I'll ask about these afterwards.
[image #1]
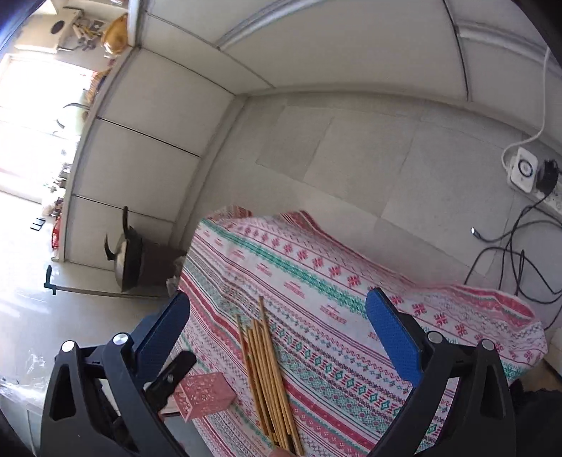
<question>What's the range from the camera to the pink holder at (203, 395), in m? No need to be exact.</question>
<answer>0.29 meters.</answer>
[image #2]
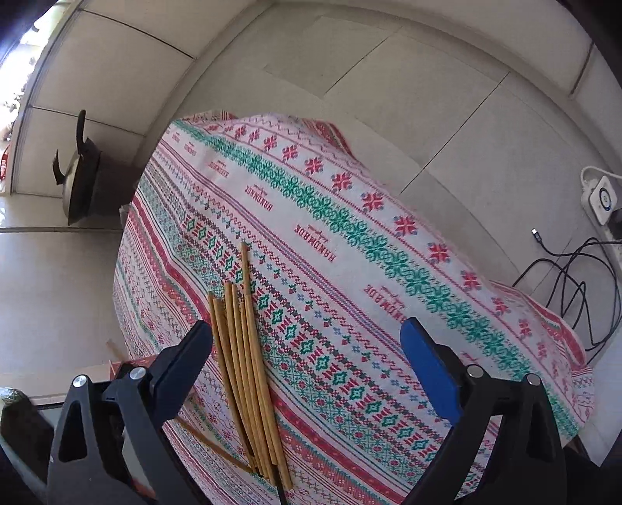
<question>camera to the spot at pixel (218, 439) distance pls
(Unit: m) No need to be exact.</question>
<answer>0.24 meters.</answer>
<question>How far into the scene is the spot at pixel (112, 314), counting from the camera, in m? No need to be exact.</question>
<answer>0.60 meters.</answer>
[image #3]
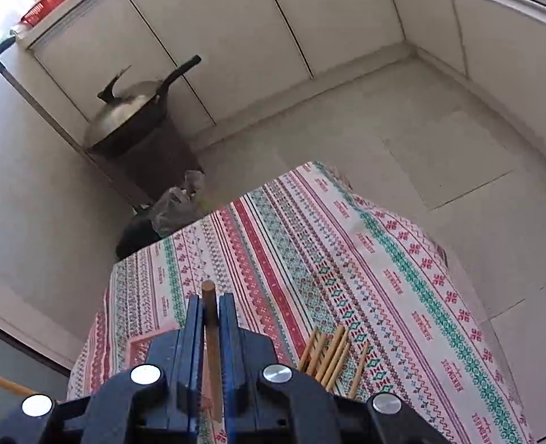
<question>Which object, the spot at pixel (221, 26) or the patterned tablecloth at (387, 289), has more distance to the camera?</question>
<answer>The spot at pixel (221, 26).</answer>
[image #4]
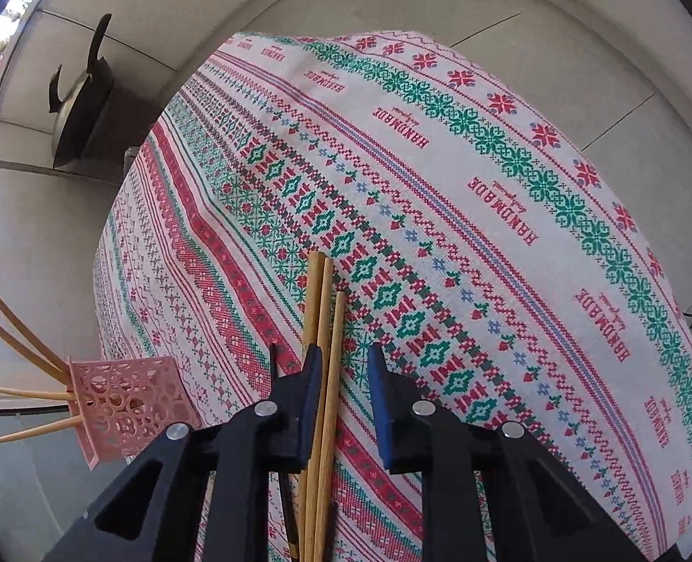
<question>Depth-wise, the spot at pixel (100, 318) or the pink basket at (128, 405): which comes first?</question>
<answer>The pink basket at (128, 405).</answer>
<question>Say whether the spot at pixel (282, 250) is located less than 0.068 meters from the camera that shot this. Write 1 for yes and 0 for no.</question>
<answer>0</answer>
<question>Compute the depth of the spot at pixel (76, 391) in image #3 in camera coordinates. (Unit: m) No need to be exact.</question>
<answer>0.48 meters.</answer>
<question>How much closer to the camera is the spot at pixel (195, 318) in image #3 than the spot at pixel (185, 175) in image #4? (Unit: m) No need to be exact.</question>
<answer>0.11 meters.</answer>
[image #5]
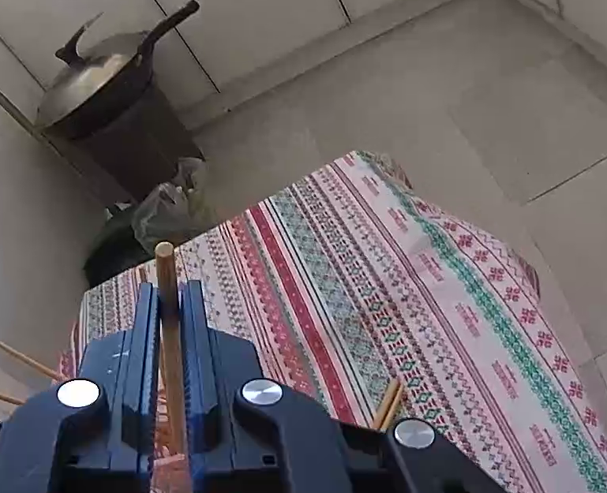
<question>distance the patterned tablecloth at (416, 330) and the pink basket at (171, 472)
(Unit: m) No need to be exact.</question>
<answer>0.25 meters.</answer>
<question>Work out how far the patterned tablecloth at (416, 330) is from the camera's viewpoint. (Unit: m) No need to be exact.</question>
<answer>0.45 meters.</answer>
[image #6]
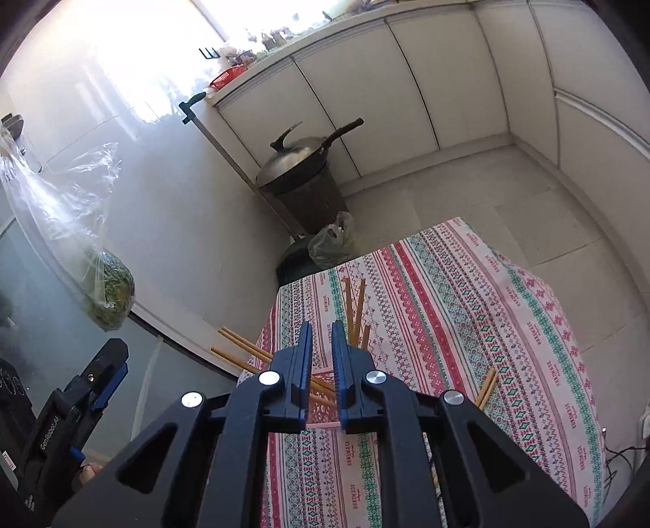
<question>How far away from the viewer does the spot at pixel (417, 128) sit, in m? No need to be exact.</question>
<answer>0.90 meters.</answer>
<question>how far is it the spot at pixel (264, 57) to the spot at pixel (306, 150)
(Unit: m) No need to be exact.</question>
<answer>0.94 meters.</answer>
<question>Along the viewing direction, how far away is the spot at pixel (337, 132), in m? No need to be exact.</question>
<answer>0.69 meters.</answer>
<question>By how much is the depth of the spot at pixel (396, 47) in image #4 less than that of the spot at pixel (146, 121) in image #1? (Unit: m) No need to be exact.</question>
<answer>0.68 meters.</answer>
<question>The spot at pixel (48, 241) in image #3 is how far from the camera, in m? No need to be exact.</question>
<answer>0.76 meters.</answer>
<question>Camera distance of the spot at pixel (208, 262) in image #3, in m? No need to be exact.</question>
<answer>0.55 meters.</answer>
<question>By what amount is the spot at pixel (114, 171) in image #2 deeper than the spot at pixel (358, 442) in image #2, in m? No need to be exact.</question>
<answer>0.48 meters.</answer>
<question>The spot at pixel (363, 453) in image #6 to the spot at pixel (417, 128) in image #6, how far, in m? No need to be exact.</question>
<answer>1.12 meters.</answer>
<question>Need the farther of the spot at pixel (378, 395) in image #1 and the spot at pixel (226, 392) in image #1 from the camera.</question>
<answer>The spot at pixel (226, 392) in image #1.</answer>
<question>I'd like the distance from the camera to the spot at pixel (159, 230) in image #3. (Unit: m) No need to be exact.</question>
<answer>0.91 meters.</answer>
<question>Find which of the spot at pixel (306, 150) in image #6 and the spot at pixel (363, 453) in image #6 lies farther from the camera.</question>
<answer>The spot at pixel (306, 150) in image #6.</answer>
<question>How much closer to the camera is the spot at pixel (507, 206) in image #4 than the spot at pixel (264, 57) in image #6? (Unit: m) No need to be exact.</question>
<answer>0.96 meters.</answer>
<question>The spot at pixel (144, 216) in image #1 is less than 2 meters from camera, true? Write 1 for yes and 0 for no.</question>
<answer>1</answer>
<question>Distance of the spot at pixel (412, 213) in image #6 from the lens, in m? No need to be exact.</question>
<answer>0.93 meters.</answer>
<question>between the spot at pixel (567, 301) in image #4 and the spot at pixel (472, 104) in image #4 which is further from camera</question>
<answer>The spot at pixel (472, 104) in image #4.</answer>
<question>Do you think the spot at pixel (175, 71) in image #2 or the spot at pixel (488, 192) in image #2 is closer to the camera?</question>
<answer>The spot at pixel (488, 192) in image #2.</answer>
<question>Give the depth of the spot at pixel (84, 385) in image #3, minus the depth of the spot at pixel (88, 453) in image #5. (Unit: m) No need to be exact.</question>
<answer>0.41 meters.</answer>
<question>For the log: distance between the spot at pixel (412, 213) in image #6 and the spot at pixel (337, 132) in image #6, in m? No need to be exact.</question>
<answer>0.44 meters.</answer>
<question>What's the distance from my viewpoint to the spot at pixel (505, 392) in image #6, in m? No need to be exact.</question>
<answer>0.23 meters.</answer>
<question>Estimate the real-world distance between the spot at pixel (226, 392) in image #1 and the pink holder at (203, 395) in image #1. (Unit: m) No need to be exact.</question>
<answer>0.05 meters.</answer>
